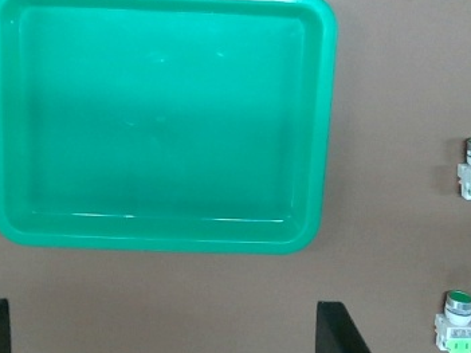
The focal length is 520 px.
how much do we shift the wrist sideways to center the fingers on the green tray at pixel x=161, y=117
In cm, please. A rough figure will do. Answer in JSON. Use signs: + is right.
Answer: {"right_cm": -3}
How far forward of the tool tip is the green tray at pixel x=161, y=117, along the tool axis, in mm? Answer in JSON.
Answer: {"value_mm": 375}
